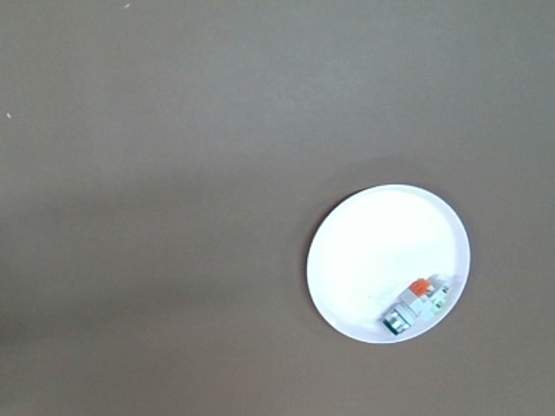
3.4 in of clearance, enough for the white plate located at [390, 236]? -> no
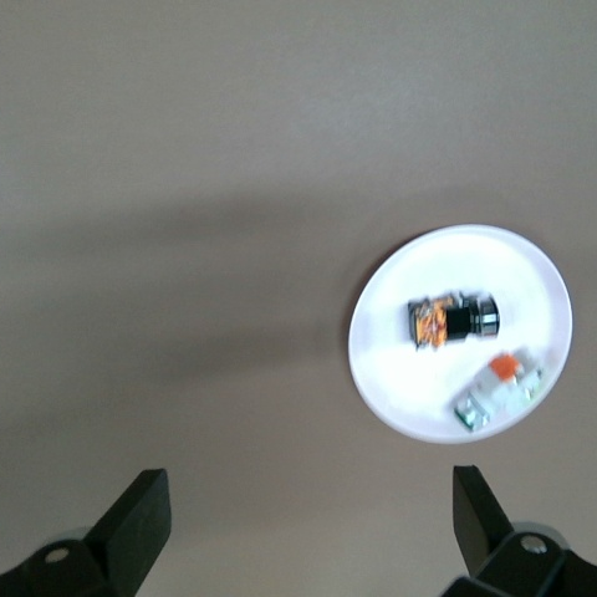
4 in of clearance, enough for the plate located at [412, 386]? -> no
